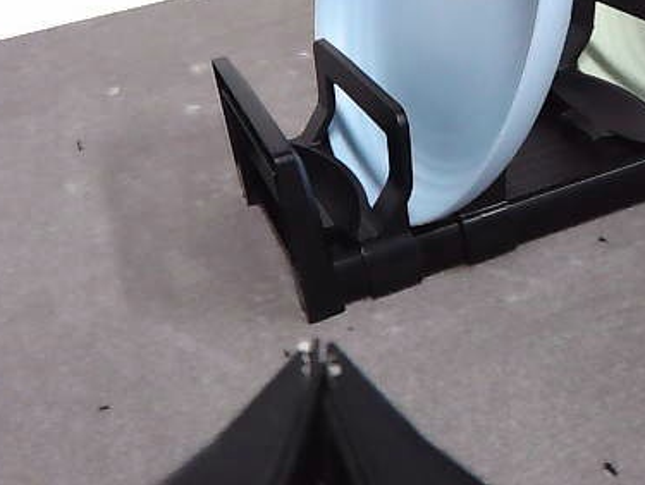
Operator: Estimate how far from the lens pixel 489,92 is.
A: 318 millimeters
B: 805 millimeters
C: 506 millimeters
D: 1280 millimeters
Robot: A: 318 millimeters
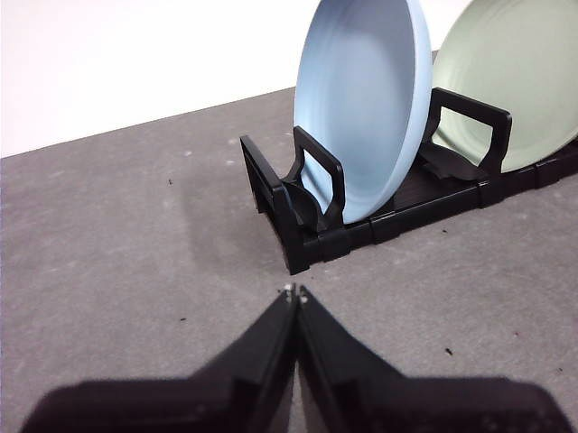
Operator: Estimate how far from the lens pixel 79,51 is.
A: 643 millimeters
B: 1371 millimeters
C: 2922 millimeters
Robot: A: 643 millimeters
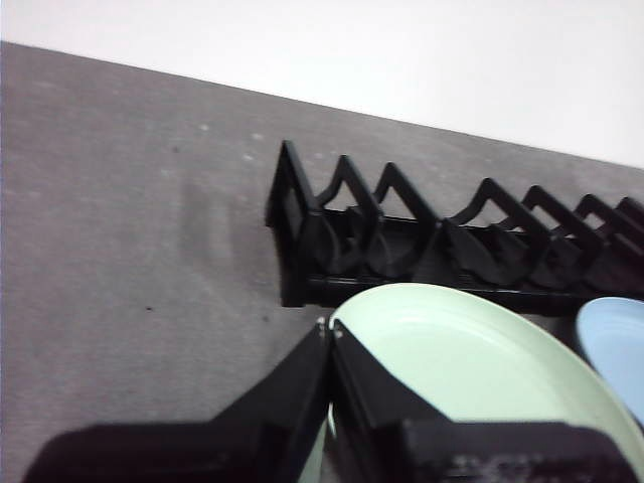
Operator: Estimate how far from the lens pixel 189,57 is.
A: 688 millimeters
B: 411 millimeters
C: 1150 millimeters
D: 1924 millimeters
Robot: A: 688 millimeters
